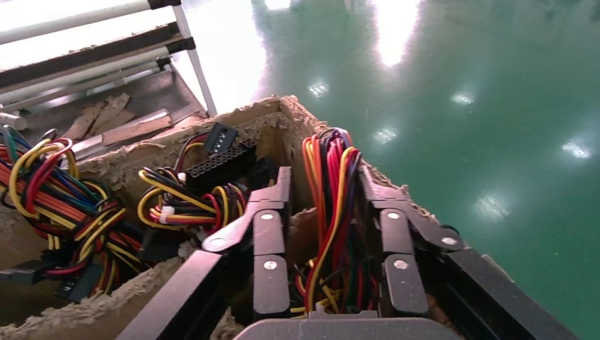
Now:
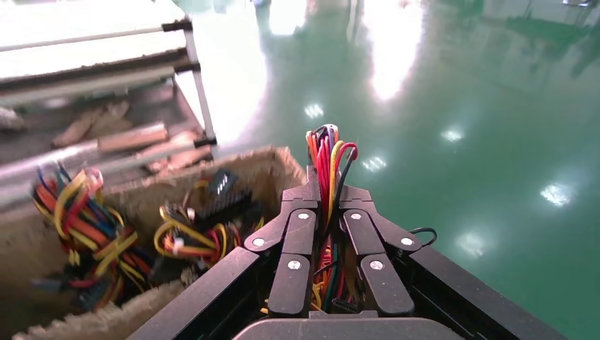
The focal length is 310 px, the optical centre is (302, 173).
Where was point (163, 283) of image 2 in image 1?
[160, 262]
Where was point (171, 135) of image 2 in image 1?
[175, 122]
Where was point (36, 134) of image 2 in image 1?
[39, 134]
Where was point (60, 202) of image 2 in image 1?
[14, 173]
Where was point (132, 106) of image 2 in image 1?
[132, 97]
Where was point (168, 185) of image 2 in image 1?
[155, 148]
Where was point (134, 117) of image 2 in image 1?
[135, 108]
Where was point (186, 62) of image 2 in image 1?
[178, 38]
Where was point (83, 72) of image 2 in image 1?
[72, 58]
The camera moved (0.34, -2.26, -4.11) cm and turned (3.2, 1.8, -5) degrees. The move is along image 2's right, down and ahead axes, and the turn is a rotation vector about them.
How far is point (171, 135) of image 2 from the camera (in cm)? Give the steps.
Match in image 1: (175, 122)
Lens distortion: small
Corrected for the turn = (175, 122) rotated by (-3.2, -1.8, 5) degrees = (169, 128)
Shift in y = 128 - 135 = -7 px, too small to triangulate
Estimated depth ≈ 120.1 cm
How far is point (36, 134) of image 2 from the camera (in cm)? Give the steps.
Match in image 1: (39, 134)
Lens distortion: small
Corrected for the turn = (39, 134) rotated by (-3.2, -1.8, 5) degrees = (28, 127)
Shift in x = 28 - 36 = -8 px, too small to triangulate
Estimated depth ≈ 119.1 cm
